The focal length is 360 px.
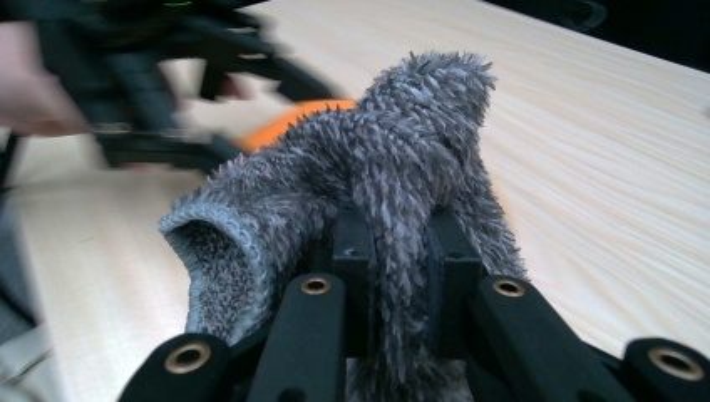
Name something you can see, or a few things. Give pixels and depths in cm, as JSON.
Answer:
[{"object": "cloth", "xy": [377, 158], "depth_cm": 7.9}]

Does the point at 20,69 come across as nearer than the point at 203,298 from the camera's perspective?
No

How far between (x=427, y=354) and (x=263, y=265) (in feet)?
0.13

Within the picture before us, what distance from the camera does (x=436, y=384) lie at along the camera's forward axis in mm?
78

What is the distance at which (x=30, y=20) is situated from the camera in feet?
0.45

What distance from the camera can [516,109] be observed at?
33.4 cm

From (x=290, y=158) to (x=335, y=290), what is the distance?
4.0cm

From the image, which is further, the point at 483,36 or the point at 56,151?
the point at 483,36

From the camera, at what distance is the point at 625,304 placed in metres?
0.20

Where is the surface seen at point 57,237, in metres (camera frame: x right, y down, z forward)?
(-0.192, 0.023, 0.233)

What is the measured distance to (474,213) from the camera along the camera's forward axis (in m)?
0.10

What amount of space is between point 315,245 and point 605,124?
0.34m

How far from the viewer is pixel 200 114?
1.081 ft

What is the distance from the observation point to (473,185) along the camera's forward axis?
0.313ft

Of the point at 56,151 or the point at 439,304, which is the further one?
the point at 56,151

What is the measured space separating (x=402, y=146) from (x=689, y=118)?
0.39 meters

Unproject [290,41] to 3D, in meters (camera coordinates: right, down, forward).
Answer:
(-0.077, -0.196, 0.440)

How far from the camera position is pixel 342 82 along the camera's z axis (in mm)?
370
